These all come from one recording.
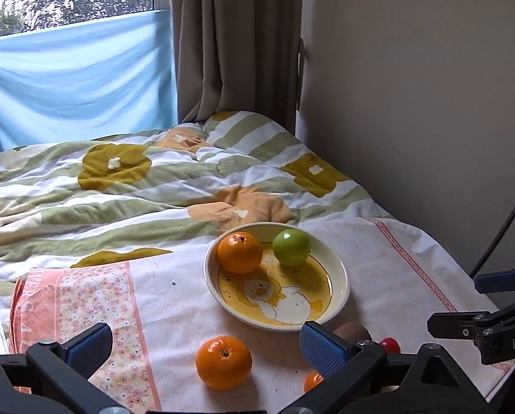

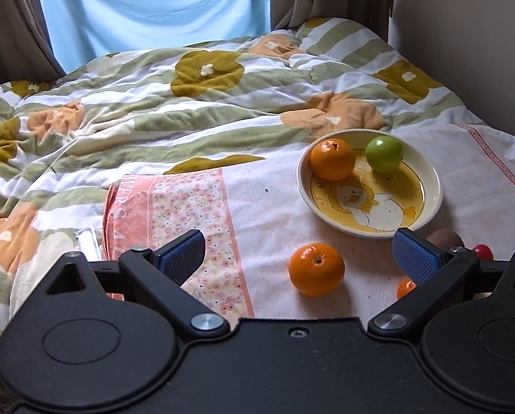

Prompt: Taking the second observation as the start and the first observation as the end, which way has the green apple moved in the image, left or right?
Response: left

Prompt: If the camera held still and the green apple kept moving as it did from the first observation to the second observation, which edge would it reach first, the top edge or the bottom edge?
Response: the top edge

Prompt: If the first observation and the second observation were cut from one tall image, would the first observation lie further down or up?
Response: up

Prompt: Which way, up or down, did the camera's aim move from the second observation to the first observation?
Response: up

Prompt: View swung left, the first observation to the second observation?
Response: yes

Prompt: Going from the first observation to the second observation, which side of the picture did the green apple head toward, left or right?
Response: right

